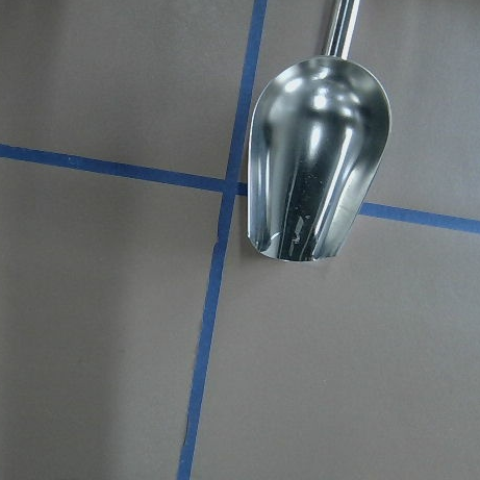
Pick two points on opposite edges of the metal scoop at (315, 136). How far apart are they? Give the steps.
Physical span ≈ 17.3 cm
Opposite edges: (276, 257), (354, 21)
Span in pixels = √((354 − 276)² + (257 − 21)²) = 249 px
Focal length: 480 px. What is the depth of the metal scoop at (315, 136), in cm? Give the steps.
Distance from the camera = focal length × physical span ÷ span in pixels = 480 × 17.3 ÷ 249 = 33.3 cm
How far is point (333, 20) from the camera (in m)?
0.330
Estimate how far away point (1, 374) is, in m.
0.369
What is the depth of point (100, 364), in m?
0.370
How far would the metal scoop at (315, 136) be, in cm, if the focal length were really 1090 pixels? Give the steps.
Distance from the camera = focal length × physical span ÷ span in pixels = 1090 × 17.3 ÷ 249 = 75.7 cm
